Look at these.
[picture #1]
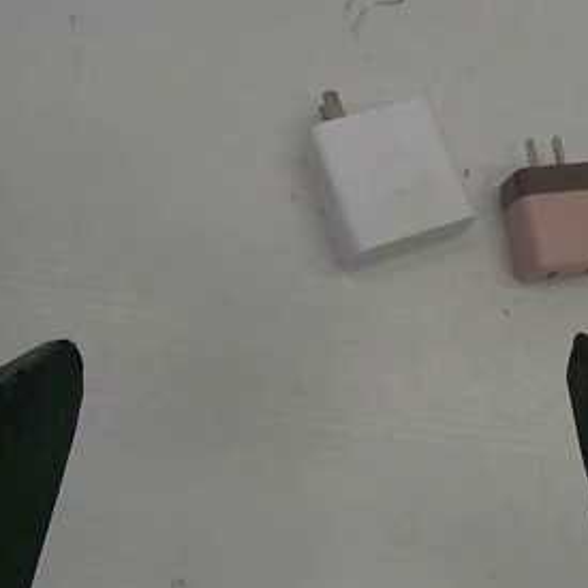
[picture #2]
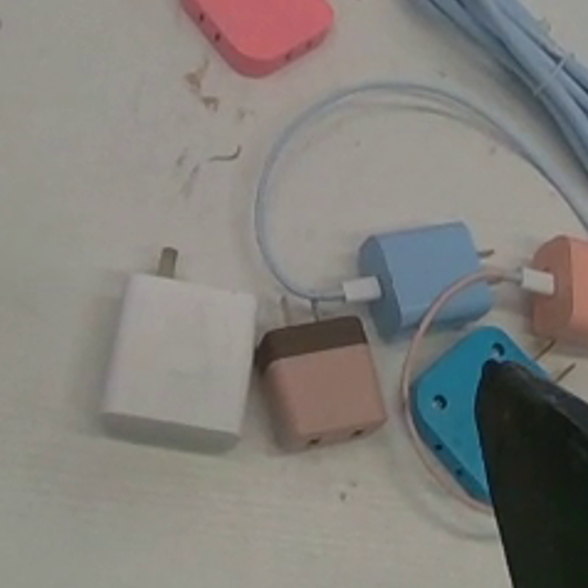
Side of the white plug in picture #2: left.
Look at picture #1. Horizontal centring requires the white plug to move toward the left.
